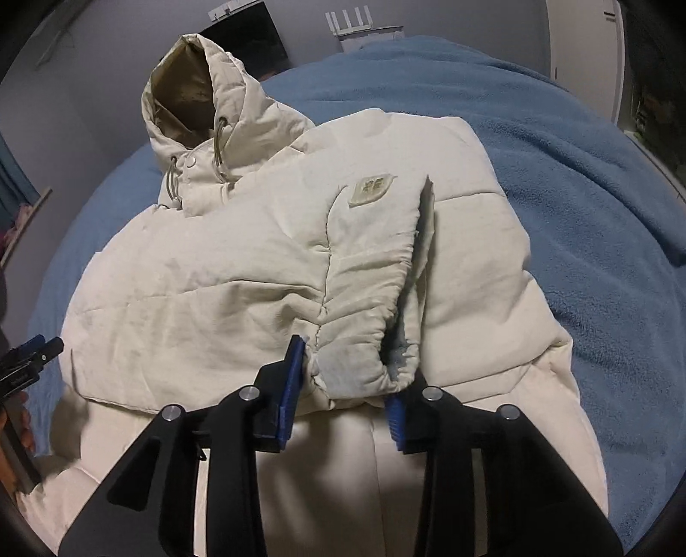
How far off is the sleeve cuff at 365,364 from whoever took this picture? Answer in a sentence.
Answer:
It's 8.5cm away.
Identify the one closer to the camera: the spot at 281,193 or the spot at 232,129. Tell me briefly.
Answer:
the spot at 281,193
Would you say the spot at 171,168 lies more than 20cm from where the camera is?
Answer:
yes
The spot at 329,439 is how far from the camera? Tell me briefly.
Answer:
11.4cm or so.
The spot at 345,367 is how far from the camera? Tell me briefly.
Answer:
Roughly 9.0cm.
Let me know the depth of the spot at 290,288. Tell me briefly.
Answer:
13.9cm, roughly.
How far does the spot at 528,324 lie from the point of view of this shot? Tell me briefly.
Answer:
Roughly 11.0cm.
